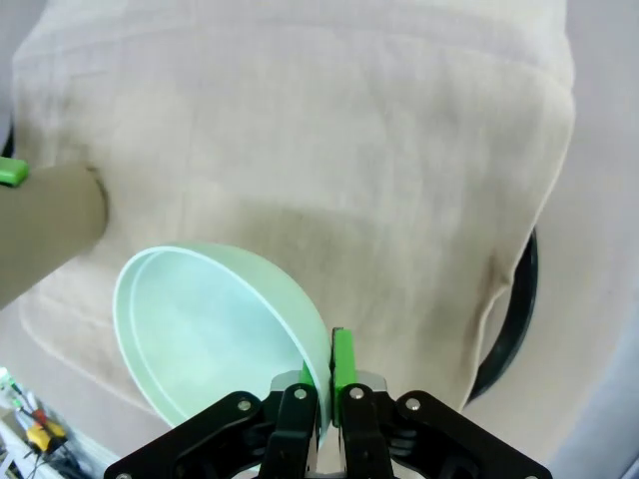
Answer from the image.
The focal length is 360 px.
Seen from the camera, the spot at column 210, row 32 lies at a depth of 7.0 inches.
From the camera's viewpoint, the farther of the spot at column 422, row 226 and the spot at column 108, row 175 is the spot at column 108, row 175.
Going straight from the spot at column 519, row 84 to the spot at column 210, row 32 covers 6.7 inches.
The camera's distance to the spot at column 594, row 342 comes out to 7.0 inches.
